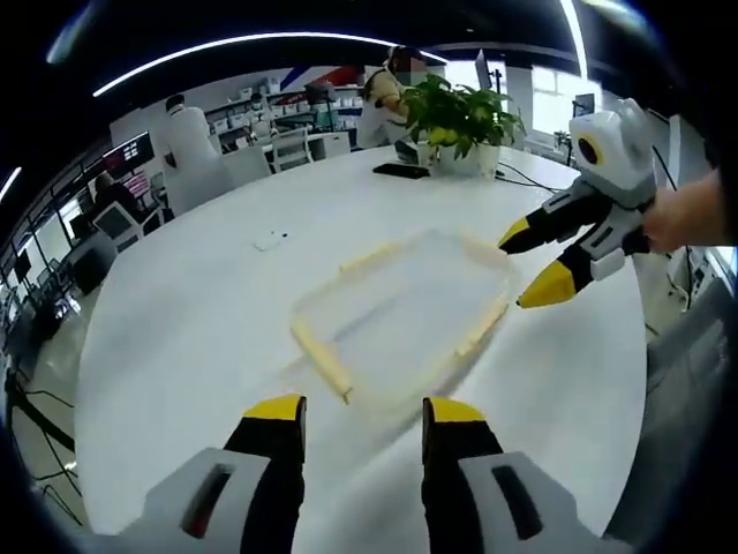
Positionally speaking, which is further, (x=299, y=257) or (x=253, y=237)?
(x=253, y=237)

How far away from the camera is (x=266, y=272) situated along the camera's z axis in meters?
0.326

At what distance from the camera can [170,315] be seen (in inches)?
10.66

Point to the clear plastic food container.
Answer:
(405,317)

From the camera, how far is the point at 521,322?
0.720 ft

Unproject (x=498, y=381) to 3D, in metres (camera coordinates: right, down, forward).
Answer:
(0.114, 0.081, 0.175)

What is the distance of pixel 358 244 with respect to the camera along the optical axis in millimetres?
362

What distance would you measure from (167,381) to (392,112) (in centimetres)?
156.4

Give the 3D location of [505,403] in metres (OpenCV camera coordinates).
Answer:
(0.114, 0.095, 0.159)

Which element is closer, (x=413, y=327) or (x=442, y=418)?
(x=442, y=418)

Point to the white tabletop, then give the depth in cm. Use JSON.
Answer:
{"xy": [195, 335], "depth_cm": 24.1}

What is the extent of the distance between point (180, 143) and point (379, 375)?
241.3cm

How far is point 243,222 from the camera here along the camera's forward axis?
0.492 m

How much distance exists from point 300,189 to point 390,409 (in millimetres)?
621

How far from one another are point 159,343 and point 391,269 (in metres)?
0.326

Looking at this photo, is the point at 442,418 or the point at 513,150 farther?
the point at 513,150

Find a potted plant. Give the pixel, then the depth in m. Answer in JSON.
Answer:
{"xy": [461, 114], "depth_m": 0.502}

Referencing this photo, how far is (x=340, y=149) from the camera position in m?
3.057

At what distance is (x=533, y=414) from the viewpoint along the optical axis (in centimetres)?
14.4

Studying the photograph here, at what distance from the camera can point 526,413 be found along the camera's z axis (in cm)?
14.6

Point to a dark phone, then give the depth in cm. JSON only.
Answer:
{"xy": [403, 172], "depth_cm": 65.3}
